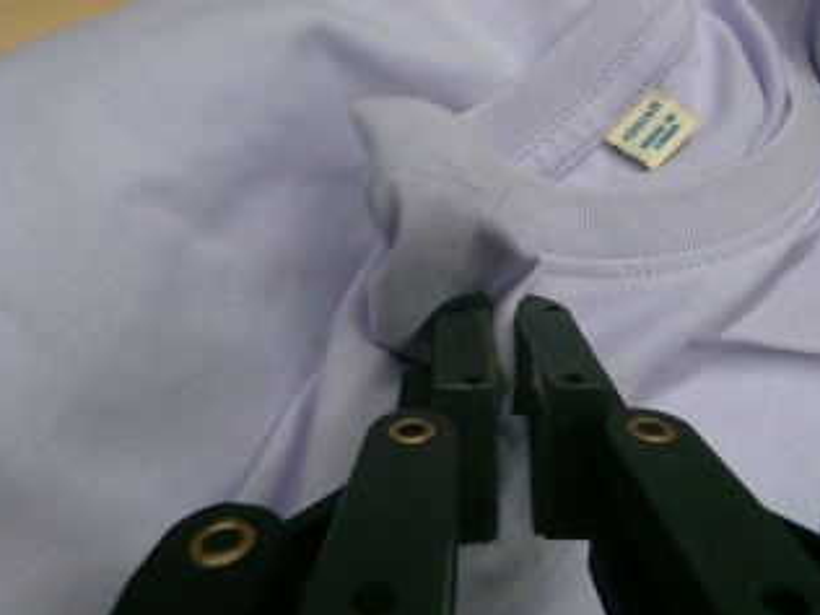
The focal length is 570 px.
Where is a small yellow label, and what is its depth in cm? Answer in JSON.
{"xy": [652, 131], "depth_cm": 15.7}
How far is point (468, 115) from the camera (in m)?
0.139
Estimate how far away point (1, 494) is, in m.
0.090
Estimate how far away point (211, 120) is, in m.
0.124
